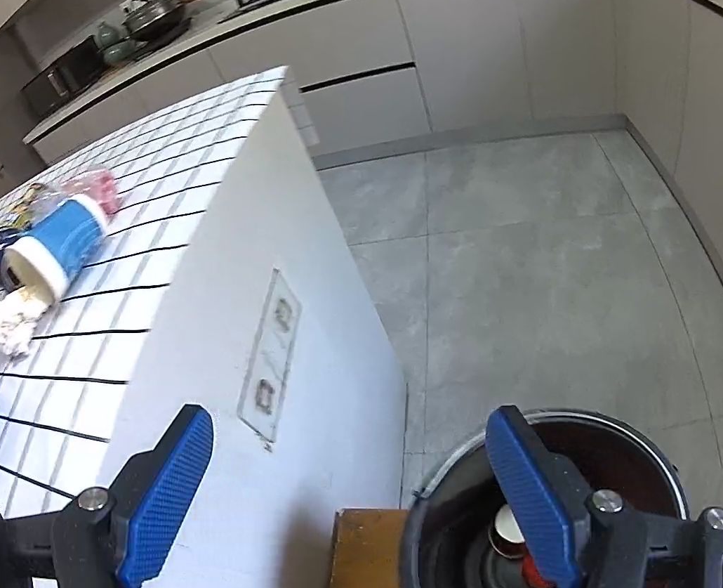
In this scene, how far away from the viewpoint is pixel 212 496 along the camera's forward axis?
31.9cm

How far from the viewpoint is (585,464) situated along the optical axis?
1.168 feet

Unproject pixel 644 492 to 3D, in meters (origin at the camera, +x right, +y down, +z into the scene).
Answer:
(0.255, 0.176, 0.295)

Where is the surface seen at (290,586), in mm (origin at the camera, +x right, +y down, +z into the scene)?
(-79, 340, 416)

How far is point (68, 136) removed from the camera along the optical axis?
72.16 inches

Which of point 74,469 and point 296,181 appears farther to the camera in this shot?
point 296,181

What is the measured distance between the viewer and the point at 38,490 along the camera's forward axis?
190 mm

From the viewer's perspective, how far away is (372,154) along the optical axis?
1893 millimetres

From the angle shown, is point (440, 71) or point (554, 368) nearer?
point (554, 368)

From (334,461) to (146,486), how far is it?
1.858ft

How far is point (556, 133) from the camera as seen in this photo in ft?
5.50

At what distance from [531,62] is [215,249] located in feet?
5.27

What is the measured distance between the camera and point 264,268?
463 mm

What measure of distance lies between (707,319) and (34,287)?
1477 mm

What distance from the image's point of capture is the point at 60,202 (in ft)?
1.17

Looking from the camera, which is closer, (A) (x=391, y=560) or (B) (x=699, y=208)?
(A) (x=391, y=560)

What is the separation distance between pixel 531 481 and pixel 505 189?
1619 millimetres

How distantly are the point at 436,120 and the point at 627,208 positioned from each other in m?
0.86

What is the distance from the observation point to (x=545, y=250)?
132.2 centimetres

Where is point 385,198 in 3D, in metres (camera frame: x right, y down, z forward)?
(0.096, -0.385, 1.721)

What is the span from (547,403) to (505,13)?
134.3 cm

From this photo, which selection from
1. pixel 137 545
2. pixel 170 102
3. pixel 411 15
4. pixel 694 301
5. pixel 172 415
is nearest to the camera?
pixel 137 545

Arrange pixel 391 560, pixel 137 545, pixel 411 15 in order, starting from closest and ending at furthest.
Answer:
pixel 137 545
pixel 391 560
pixel 411 15
